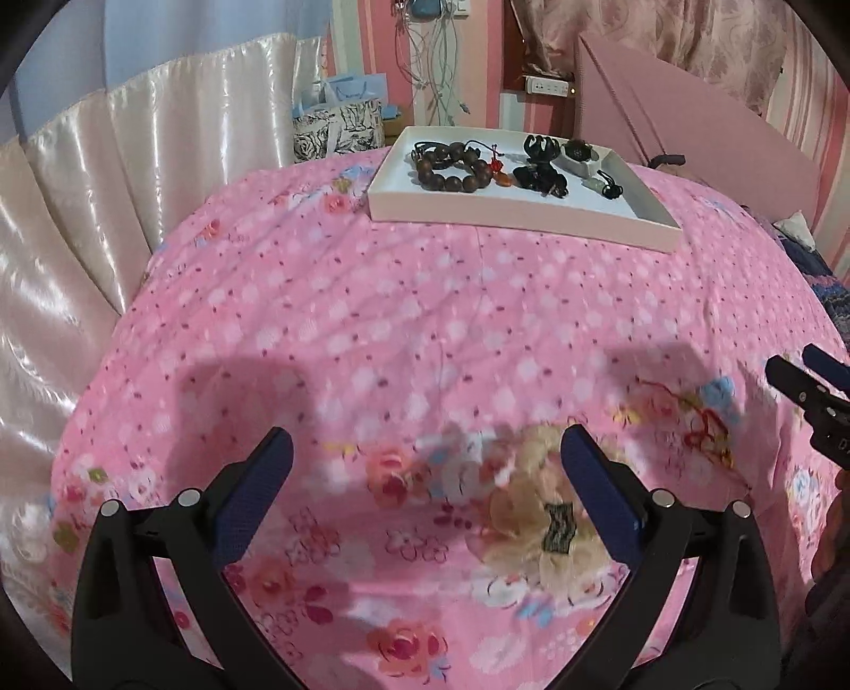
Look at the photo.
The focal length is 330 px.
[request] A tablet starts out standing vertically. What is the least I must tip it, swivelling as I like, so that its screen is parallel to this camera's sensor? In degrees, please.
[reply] 53
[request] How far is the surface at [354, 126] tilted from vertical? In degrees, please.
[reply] 18
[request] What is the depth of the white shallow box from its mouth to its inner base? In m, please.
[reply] 0.032
